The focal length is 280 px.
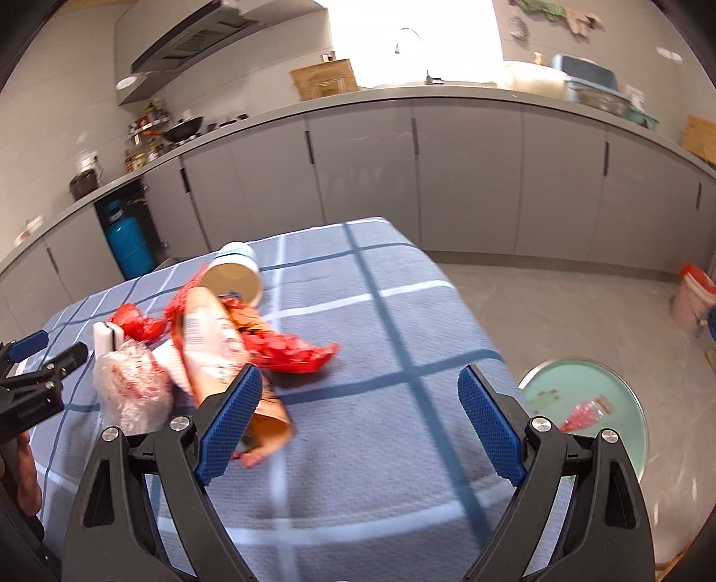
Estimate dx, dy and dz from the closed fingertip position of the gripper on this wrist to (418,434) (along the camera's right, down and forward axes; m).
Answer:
(0.037, 0.052, 0.027)

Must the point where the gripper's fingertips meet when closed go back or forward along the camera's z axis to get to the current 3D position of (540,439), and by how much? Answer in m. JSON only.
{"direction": "back", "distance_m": 0.071}

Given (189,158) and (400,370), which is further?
(189,158)

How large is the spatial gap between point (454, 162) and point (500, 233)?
1.178 feet

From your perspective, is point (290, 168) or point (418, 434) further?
point (290, 168)

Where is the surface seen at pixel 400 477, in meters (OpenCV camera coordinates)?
(0.024, 0.106, 0.134)

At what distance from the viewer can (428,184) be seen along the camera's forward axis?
1.001 meters

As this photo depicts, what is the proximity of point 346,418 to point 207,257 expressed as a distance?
0.378 m

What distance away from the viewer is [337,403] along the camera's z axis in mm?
186

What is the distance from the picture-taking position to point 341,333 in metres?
0.244

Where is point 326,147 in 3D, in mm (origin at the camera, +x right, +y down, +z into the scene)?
(-129, -595, 1008)

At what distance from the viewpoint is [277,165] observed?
43.34 inches

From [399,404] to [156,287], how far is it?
0.419 metres

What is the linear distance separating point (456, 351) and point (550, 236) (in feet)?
3.622

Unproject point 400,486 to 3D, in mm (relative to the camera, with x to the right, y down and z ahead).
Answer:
(24, 109, 129)

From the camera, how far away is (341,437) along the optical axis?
6.42 inches

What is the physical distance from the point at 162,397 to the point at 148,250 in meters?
1.966

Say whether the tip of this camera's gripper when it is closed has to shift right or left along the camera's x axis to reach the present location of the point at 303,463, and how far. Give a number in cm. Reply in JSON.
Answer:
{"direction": "left", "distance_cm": 3.6}

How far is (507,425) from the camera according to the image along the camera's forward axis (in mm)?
70

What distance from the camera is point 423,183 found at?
3.297ft

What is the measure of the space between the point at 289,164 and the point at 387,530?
48.93 inches

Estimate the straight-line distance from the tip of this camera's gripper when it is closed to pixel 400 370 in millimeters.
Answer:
81

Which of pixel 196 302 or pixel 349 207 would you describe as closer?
pixel 196 302

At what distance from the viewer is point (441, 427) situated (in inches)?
6.15

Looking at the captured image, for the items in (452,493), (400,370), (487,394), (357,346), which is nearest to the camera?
(487,394)

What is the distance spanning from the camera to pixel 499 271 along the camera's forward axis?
1.112m

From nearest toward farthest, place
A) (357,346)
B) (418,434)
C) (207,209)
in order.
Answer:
(418,434), (357,346), (207,209)
